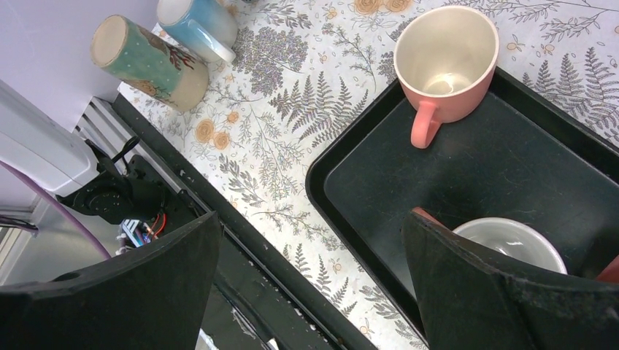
Horizontally, the gripper falls on this side of the pink glazed mug near (445, 54) in the photo: left
If the robot picked up the green mug near (132, 54), it would carry it to the pink glazed mug near (445, 54) by moving it to the right in the frame.
The black rectangular plastic tray near (514, 163) is placed, relative to the green mug near (132, 54), to the right in this shot.
For the black rectangular plastic tray near (514, 163) versus the pink glazed mug near (445, 54) in the camera frame, the vertical direction is down.
Vertical direction of the green mug near (132, 54) from the black rectangular plastic tray near (514, 163) in the frame: up
